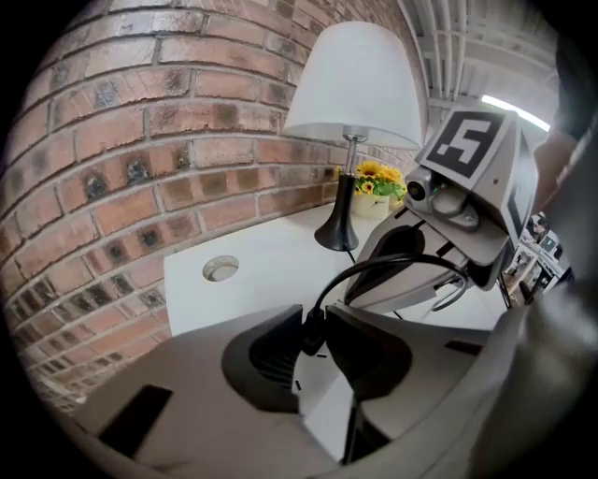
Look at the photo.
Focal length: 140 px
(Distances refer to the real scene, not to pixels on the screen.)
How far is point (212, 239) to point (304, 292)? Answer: 210 mm
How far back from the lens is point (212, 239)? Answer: 248 mm
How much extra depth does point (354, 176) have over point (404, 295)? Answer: 141 mm
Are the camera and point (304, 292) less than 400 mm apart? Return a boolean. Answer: true
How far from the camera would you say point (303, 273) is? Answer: 204 mm
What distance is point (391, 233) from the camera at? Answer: 129 mm
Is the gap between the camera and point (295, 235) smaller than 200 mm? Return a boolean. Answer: false
